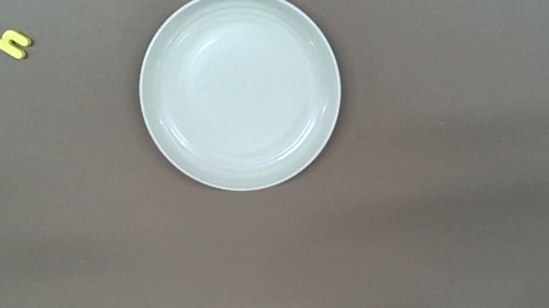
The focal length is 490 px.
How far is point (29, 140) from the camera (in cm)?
52.5
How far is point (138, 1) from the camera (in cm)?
48.4
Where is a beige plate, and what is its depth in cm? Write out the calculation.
Location: (241, 91)
Opposite edges: (195, 0), (285, 181)
Size in pixels = √((285 − 195)² + (181 − 0)²) = 202 px
Actual size ≈ 20.1 cm
Depth = focal length × actual size / size in pixels = 490 × 20.1 / 202 = 48.8 cm
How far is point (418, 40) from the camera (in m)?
0.494
